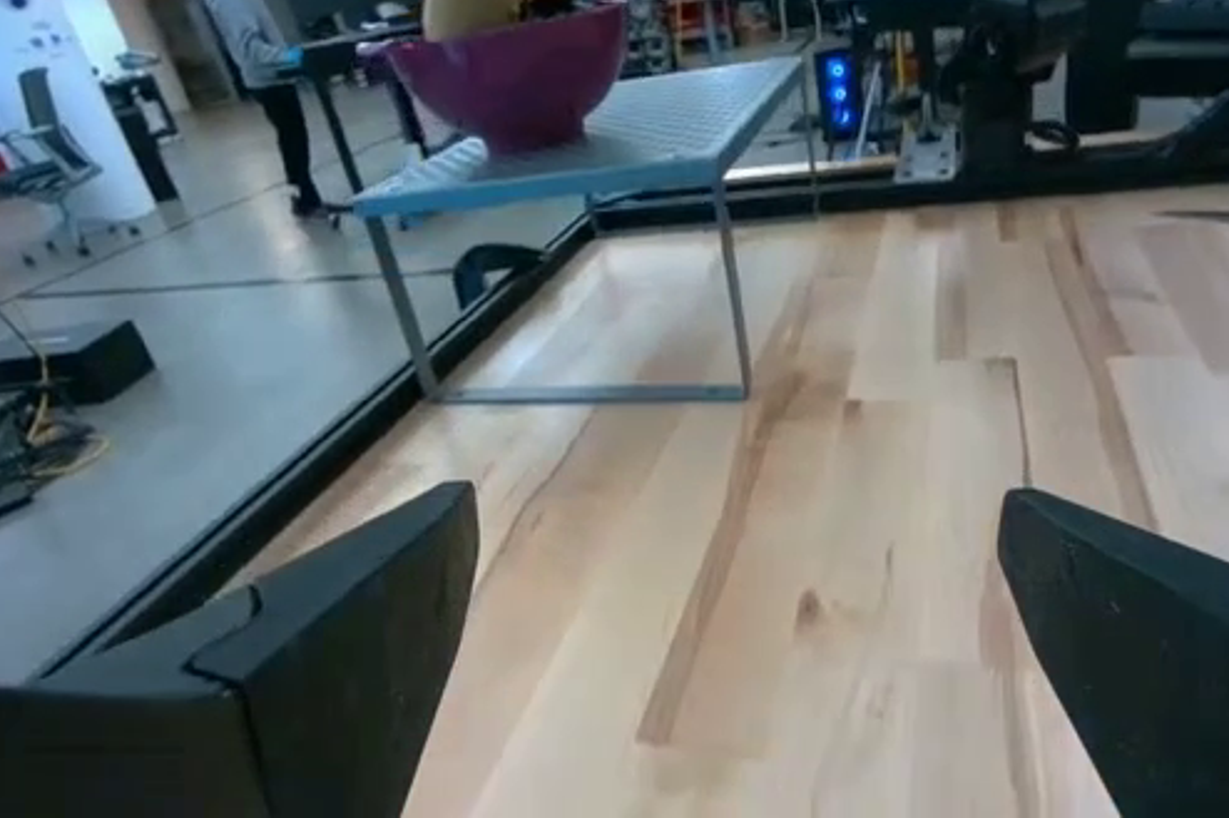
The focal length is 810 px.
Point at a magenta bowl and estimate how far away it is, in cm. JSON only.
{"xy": [516, 80], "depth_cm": 53.0}
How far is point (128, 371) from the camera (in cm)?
261.4
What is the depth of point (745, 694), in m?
0.357
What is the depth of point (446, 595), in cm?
9.4
